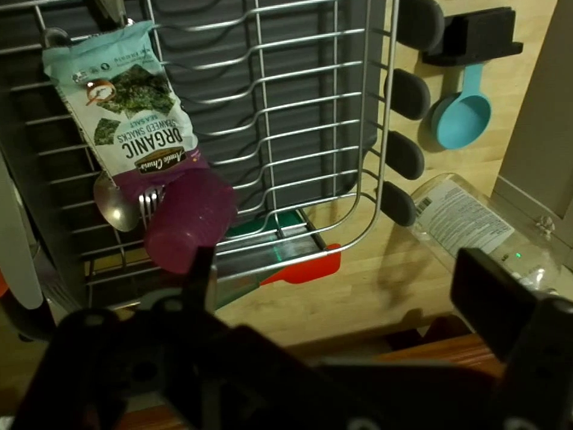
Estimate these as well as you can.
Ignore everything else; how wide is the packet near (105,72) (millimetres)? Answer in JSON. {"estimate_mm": 83}
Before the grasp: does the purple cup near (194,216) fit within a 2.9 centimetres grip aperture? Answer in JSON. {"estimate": false}
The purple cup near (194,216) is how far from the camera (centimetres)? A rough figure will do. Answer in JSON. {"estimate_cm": 39}
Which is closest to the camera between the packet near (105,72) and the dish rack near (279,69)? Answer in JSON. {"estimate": "packet"}
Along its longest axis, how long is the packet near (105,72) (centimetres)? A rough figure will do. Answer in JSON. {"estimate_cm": 13}
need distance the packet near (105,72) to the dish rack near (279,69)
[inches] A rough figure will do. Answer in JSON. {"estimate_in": 7}
